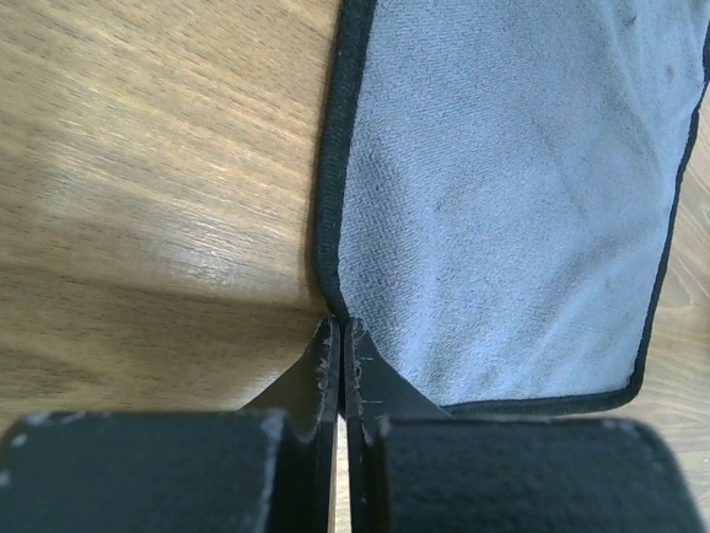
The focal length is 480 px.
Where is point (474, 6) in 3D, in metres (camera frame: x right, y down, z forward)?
(0.043, -0.094, 0.172)

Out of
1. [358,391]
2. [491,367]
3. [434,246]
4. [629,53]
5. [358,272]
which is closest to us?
[358,391]

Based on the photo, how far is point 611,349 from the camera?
0.958 ft

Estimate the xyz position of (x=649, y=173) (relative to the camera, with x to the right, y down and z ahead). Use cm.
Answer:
(18.0, -5.7, 29.3)

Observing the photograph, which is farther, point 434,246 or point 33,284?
point 434,246

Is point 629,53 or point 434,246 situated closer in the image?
point 434,246

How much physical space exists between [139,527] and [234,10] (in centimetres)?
12.3

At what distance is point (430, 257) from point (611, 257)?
157 mm

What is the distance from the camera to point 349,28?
14.0 centimetres

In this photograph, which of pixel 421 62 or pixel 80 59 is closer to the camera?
pixel 80 59

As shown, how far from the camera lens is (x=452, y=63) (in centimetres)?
17.0

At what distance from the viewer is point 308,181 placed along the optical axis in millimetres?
141

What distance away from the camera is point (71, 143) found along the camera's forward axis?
0.10 meters

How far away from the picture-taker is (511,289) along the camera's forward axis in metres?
0.21

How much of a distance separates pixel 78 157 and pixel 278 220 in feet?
0.17

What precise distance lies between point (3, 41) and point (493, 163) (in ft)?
0.53

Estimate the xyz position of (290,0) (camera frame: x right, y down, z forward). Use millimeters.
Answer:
(-18, -72, 129)

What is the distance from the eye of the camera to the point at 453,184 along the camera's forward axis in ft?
0.59

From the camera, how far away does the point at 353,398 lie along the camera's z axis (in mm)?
85

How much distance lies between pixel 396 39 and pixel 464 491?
0.490 feet

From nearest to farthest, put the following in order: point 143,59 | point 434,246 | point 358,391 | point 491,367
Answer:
point 358,391, point 143,59, point 434,246, point 491,367

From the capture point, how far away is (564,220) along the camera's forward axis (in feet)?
0.78

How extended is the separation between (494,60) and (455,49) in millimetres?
24
